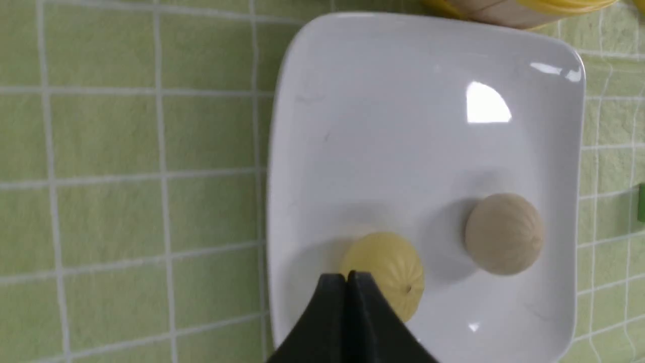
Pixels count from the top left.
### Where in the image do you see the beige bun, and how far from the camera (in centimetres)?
(504,233), 28.2 cm

